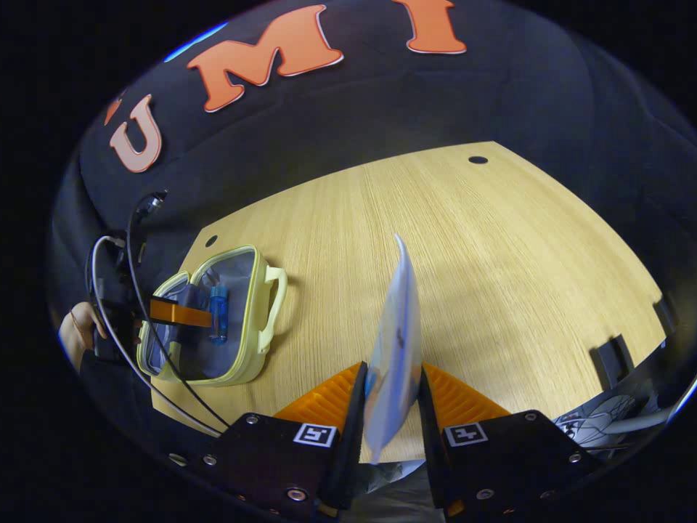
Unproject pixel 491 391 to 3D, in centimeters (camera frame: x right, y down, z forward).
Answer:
(15.4, 16.9, 18.7)

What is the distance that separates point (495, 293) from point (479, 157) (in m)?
0.451

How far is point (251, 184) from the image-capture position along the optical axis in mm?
629

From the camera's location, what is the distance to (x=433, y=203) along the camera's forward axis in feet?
1.435

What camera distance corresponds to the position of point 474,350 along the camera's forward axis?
0.762 ft

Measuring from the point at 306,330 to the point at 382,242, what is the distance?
21.4cm

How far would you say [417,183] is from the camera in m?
0.498

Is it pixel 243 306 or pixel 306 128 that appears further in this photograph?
pixel 306 128

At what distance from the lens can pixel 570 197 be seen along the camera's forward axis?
0.313 meters

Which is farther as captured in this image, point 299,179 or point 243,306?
point 299,179

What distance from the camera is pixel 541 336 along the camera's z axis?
0.201m

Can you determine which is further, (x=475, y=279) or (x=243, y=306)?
(x=243, y=306)

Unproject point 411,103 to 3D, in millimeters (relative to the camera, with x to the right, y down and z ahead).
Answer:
(135, -457, 445)

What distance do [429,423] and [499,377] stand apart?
0.667ft

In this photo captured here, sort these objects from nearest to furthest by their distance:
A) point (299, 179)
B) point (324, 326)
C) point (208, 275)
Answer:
point (324, 326) → point (208, 275) → point (299, 179)

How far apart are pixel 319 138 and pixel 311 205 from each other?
209 mm

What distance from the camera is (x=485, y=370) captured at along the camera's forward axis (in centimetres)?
20.9

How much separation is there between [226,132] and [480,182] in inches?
25.53

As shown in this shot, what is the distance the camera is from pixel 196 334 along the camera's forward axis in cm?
36.9

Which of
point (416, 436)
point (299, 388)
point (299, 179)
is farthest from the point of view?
point (299, 179)

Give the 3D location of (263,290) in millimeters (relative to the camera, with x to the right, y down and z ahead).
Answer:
(-142, 53, 368)

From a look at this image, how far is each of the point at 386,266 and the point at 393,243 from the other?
54 mm

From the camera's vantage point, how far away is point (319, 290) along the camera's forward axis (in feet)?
1.255
